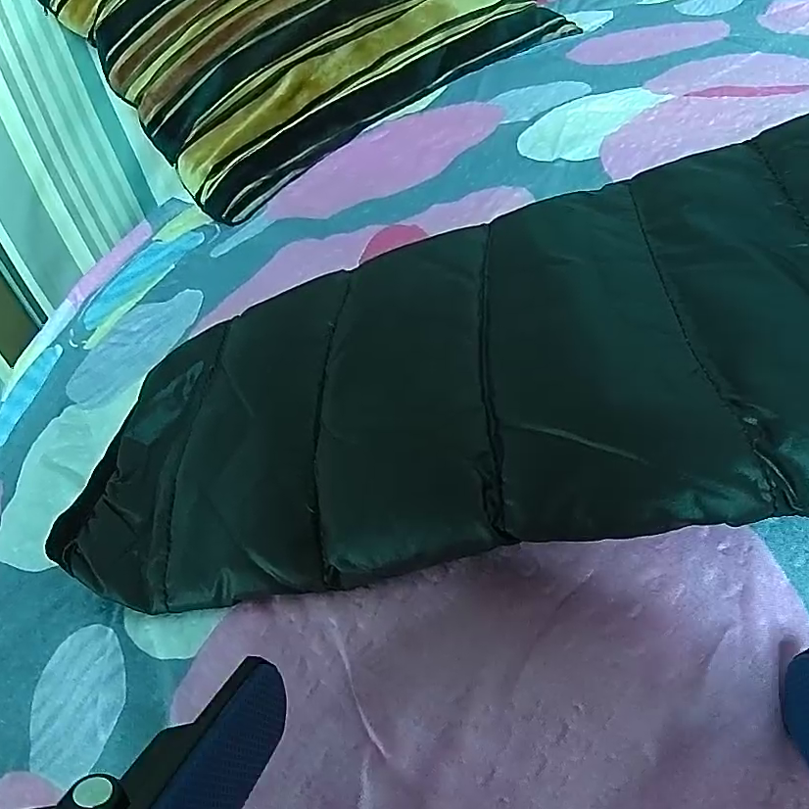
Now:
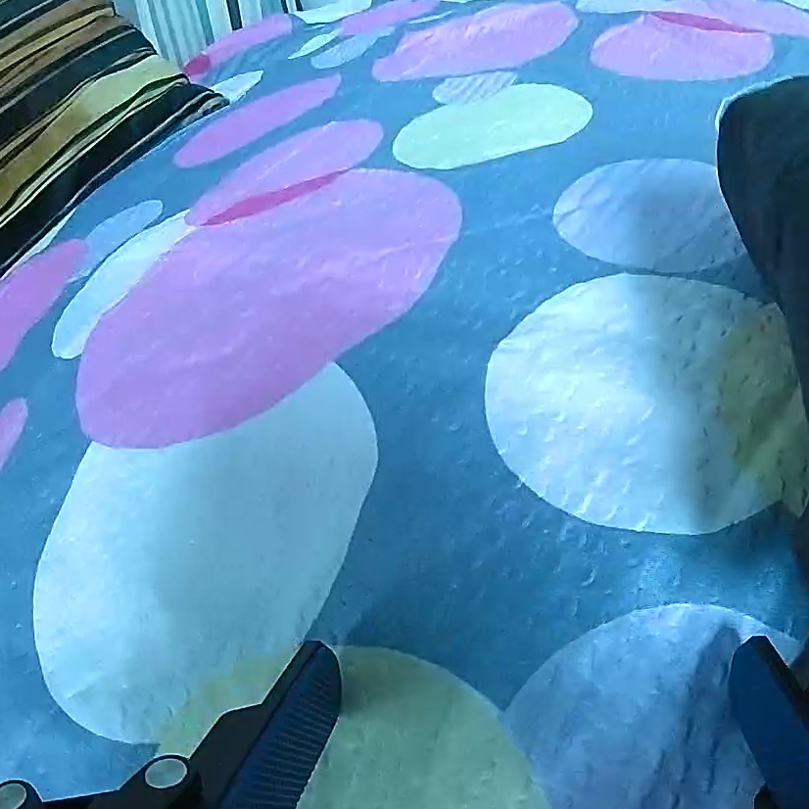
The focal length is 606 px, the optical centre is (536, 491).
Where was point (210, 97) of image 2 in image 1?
[564, 23]
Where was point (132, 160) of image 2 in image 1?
[502, 57]
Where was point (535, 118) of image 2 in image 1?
out of view
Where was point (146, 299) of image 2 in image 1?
[657, 132]
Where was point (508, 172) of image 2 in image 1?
out of view
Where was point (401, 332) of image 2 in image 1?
out of view
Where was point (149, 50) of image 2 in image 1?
out of view
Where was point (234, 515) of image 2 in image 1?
out of view
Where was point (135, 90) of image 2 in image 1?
out of view
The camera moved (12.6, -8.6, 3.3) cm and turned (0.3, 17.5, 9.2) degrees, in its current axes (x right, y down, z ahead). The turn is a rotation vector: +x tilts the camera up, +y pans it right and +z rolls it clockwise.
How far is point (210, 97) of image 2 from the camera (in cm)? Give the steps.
Same point in image 1: (564, 23)
Lens distortion: too large to triangulate
Depth ≈ 43.6 cm
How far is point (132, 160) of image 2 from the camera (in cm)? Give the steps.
Same point in image 1: (502, 57)
Lens distortion: too large to triangulate
Depth ≈ 38.6 cm
